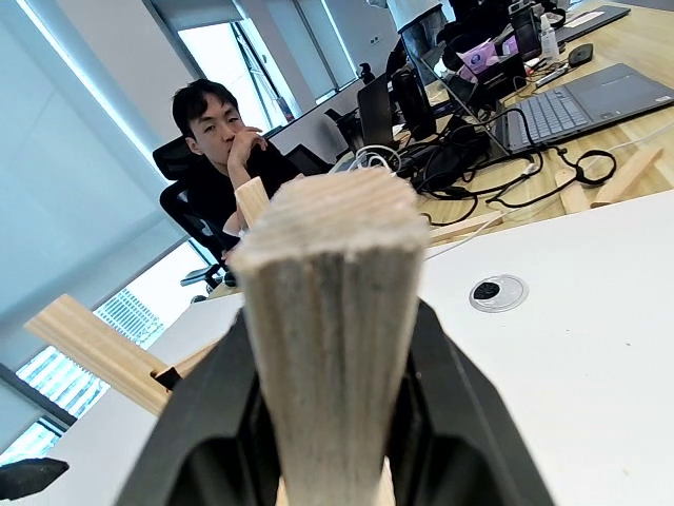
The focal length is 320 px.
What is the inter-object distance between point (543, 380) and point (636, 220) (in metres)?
0.213

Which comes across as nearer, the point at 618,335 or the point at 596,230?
the point at 618,335

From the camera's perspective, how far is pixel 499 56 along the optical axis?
1007 millimetres

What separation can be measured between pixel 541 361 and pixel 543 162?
0.409 metres

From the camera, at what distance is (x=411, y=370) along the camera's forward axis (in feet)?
0.213

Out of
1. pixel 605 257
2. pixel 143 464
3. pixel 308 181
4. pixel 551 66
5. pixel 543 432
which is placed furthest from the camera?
pixel 551 66

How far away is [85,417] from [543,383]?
29.93 inches

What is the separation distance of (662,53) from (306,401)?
3.217 ft

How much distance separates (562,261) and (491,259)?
7.5 cm

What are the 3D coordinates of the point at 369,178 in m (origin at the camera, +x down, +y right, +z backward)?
(-0.022, 0.007, -0.074)

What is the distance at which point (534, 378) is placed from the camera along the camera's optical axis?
0.252 meters

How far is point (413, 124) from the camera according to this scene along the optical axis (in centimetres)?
105.4

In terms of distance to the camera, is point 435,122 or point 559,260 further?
point 435,122

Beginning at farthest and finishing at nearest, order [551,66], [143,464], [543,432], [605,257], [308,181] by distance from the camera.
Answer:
[551,66]
[605,257]
[543,432]
[308,181]
[143,464]

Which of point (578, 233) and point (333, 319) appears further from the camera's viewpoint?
point (578, 233)

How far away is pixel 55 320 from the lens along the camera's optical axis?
212 millimetres

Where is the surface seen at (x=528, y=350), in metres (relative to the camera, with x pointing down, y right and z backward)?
(0.067, 0.163, -0.273)

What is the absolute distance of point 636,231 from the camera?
0.312m

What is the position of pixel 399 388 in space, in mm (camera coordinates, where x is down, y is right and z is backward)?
(24, 13, -65)

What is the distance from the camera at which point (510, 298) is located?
327 millimetres

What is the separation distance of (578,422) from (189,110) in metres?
1.075

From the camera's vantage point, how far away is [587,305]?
278 millimetres

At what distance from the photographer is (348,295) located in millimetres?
53
